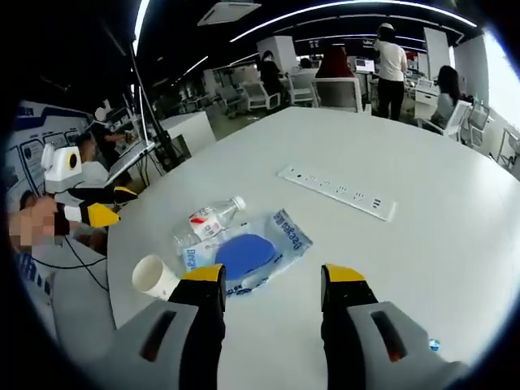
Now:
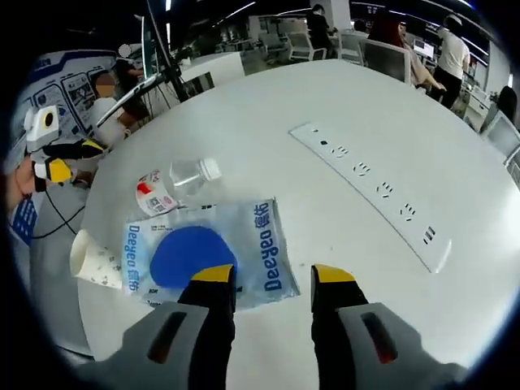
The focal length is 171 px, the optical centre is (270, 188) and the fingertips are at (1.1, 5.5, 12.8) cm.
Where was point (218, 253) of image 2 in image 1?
[261, 246]
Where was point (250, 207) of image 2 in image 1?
[271, 216]
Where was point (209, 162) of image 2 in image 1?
[238, 199]
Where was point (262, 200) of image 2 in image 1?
[276, 212]
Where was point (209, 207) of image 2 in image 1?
[245, 224]
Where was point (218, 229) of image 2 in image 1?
[256, 233]
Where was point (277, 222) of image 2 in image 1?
[289, 218]
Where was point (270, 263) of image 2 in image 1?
[292, 236]
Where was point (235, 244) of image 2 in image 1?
[269, 236]
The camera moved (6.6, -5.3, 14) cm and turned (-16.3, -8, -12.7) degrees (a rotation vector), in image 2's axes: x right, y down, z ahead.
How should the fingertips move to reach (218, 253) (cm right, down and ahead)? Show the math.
Same point in image 1: (261, 246)
Lens distortion: too large to triangulate
Depth ≈ 15.7 cm
Right of the camera ≈ -5.2 cm
Down from the camera ≈ 6.4 cm
Offset = (right, down, depth) − fingertips = (-5.2, 6.4, 15.7) − (1.1, 5.5, 12.8) = (-6.3, 0.9, 2.9) cm
Would closing now pinch that exact spot? no
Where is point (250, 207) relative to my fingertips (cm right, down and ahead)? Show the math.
Same point in image 1: (271, 216)
Lens distortion: small
Without the rotation = (271, 216) rotated by (16.3, 8, 12.7) degrees = (294, 170)
Disparity in x = 294 − 250 = 44 px
Pixels from centre = 294 − 270 = 24 px
Depth = (focal length × move right − pixels from centre × move ahead) ÷ disparity = (171 × 6.6 − 24 × 14) ÷ 44 = (1128.6 − 336) ÷ 44 = 792.6 ÷ 44 = 18.0 cm
Right of the camera = (x − centre x) × depth ÷ focal length = (250 − 270) × 18.0 ÷ 171 = -2.1 cm
Down from the camera = (y − centre y) × depth ÷ focal length = (207 − 188) × 18.0 ÷ 171 = 2.0 cm
Offset = (right, down, depth) − fingertips = (-2.1, 2.0, 18.0) − (1.1, 5.5, 12.8) = (-3.2, -3.5, 5.2) cm
Would closing now pinch that exact spot? no
